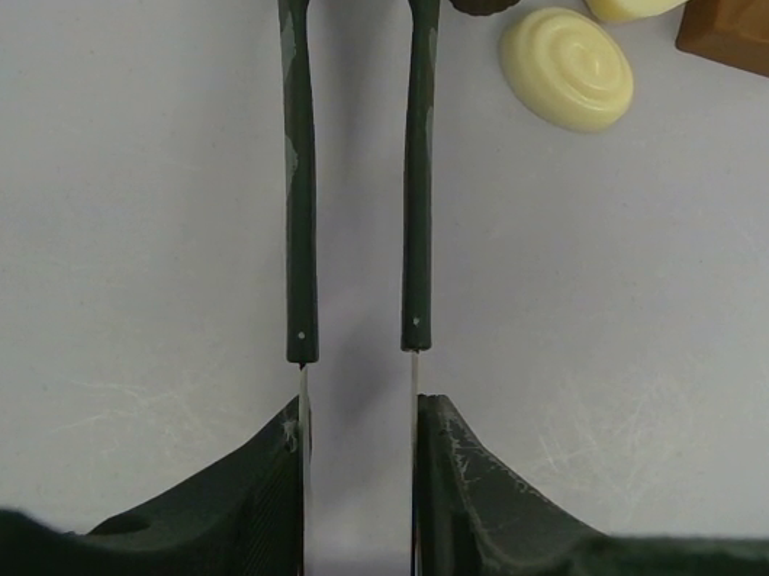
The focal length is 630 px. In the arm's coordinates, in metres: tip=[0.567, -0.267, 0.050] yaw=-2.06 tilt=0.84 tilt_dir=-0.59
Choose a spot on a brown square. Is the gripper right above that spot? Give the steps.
Brown square: at (752, 26)
Where the gripper would land: (371, 395)
Gap right in the image: about 0.100 m
Gap up in the image: about 0.099 m
Image right, in the arm's axes = (cos(yaw), sin(yaw)) = (cos(-2.06), sin(-2.06)) = (-0.470, -0.883)
Image up, in the arm's axes = (-sin(yaw), cos(yaw)) = (0.883, -0.470)
Move = gap right * image right + gap up * image up = 0.100 * (-0.470, -0.883) + 0.099 * (0.883, -0.470) = (0.040, -0.135) m
Goal = tip + move = (0.567, -0.267) + (0.040, -0.135) = (0.607, -0.402) m
Length of the move = sqrt(0.040^2 + (-0.135)^2) = 0.141 m
Lined up (within 0.02 m)? 0.141 >= 0.02, so no
